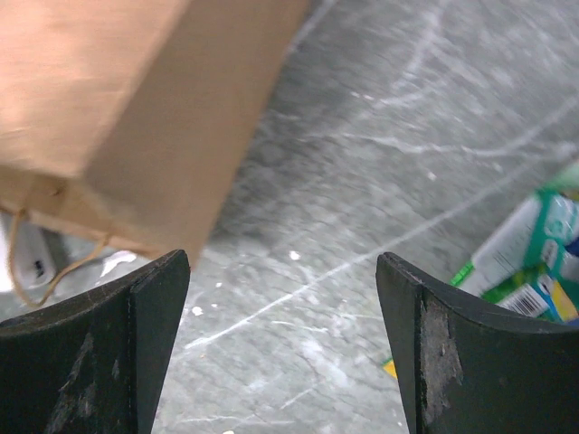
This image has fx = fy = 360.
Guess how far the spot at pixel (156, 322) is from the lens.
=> It's about 4.5 inches away.
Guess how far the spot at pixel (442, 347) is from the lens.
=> It's about 3.3 inches away.
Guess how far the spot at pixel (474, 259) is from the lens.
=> It's about 10.9 inches away.
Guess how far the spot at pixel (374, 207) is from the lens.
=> It's about 11.6 inches away.
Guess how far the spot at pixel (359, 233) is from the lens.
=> It's about 11.6 inches away.
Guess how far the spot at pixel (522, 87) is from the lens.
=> It's about 11.5 inches away.
